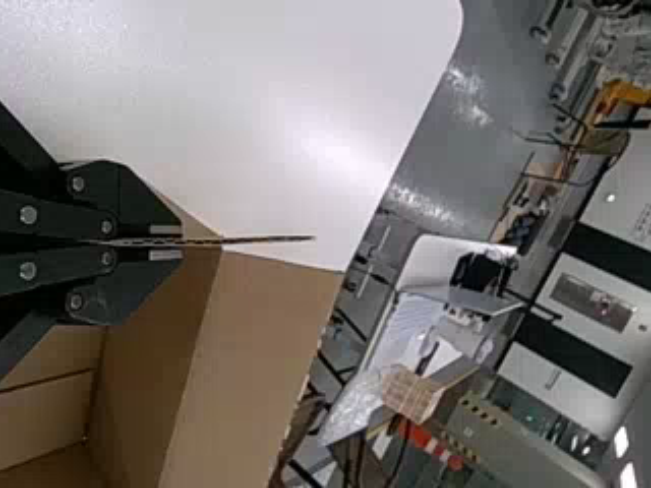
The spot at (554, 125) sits 422 cm from the camera.
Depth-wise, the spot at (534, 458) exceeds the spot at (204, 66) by 636 cm.
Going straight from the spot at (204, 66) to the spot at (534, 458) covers 802 cm.
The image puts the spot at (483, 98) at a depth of 280 cm.
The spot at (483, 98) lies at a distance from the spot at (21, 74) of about 294 cm.
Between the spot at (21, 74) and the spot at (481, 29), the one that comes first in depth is the spot at (21, 74).
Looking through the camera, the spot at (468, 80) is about 255 cm away.
